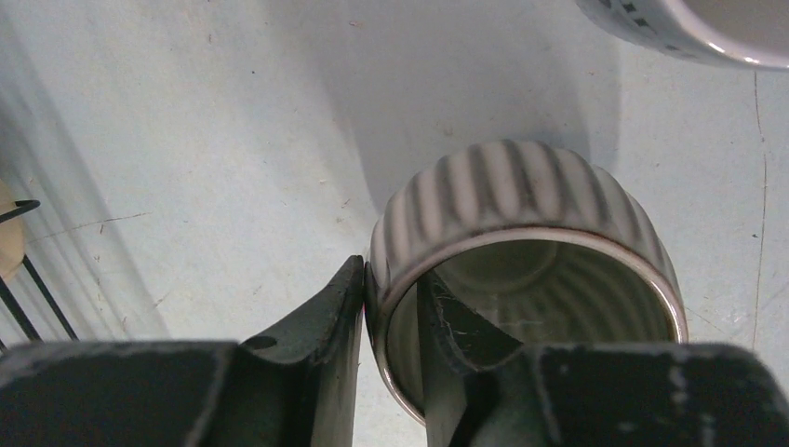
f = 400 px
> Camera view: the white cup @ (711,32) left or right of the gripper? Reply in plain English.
The lateral correction needed for the white cup @ (711,32) is to the right.
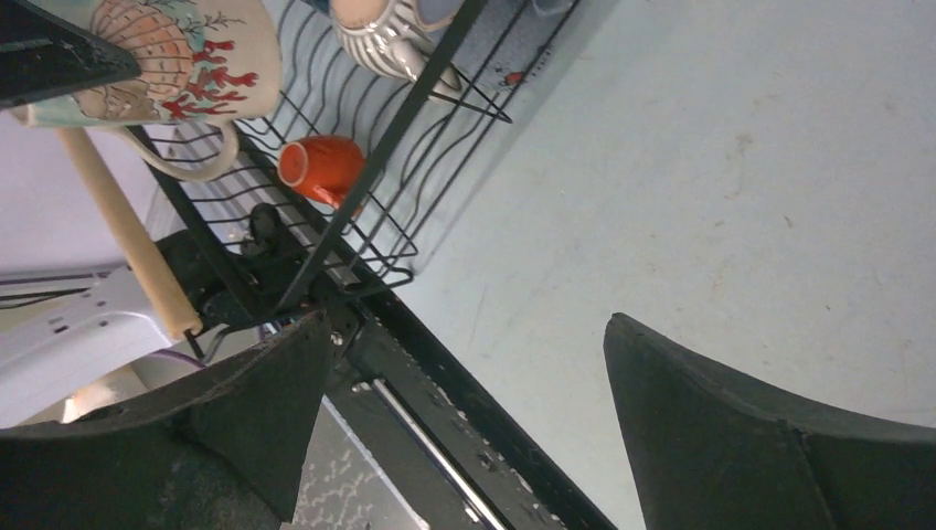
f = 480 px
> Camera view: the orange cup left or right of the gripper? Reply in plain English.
The lateral correction needed for the orange cup is to the left.
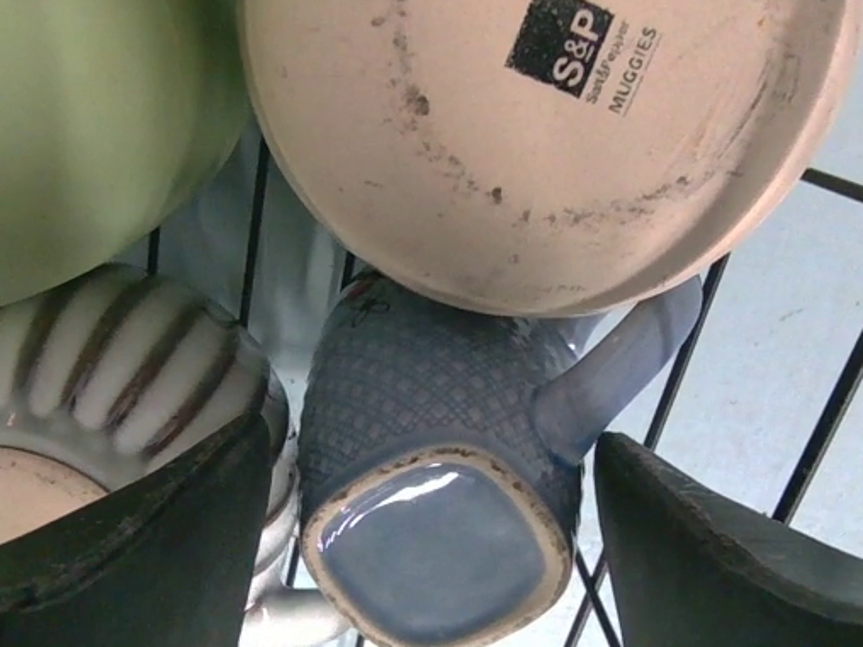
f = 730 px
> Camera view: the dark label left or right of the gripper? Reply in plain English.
The lateral correction needed for the dark label is to the right.
